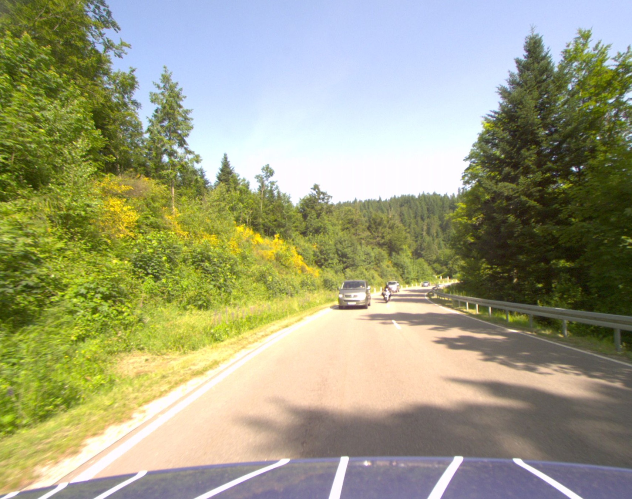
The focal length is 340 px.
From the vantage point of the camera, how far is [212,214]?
947 inches

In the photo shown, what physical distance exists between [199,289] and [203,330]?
3822mm

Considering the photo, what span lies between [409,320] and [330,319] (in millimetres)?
3943

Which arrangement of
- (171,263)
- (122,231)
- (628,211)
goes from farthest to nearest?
(171,263) > (122,231) > (628,211)

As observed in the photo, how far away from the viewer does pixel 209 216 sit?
77.0ft

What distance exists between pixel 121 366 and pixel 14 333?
2152 millimetres

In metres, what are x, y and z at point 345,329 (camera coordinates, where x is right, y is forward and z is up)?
(1.11, 12.36, -3.03)

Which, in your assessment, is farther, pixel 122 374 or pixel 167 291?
pixel 167 291

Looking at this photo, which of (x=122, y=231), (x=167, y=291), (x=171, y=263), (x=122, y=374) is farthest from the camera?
(x=171, y=263)

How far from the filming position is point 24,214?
11168 millimetres

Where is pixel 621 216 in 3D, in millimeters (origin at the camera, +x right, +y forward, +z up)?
(8804, 9132, 967)

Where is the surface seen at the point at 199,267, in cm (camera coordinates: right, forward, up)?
(-624, 1902, -110)

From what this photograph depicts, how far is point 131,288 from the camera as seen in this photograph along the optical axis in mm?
12372

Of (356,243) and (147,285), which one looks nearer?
(147,285)

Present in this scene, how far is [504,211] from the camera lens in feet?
72.0

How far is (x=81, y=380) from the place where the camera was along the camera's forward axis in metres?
6.77

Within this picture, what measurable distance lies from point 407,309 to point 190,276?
12.9m

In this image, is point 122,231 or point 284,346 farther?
point 122,231

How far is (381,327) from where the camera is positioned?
41.8ft

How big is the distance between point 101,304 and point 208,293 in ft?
16.7

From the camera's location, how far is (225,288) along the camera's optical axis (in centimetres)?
1848

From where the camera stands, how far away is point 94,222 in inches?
505

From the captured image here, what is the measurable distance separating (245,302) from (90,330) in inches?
419
